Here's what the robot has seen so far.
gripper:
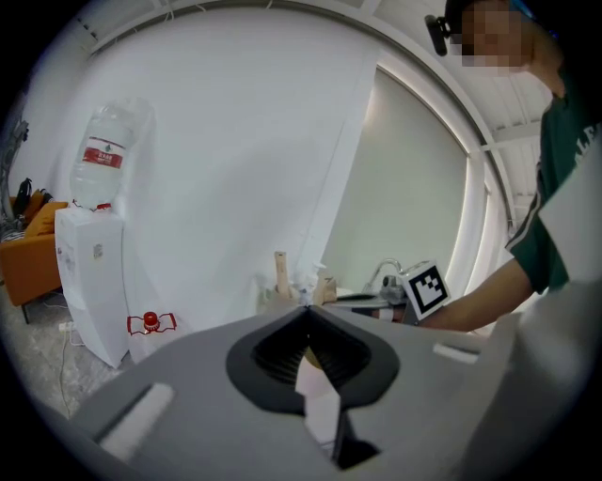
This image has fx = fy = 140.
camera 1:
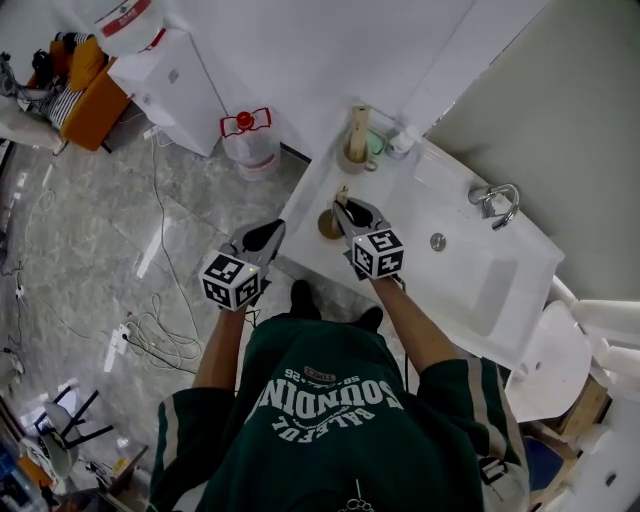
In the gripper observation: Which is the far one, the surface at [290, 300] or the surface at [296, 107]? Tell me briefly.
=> The surface at [296, 107] sits farther back.
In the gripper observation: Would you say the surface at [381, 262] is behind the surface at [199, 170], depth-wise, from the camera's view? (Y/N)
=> Y.
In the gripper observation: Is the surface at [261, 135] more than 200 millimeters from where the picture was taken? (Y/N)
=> Y.
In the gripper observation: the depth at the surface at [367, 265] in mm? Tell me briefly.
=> Depth: 818 millimeters.
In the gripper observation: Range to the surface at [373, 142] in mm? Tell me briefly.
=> Looks like 734 millimeters.
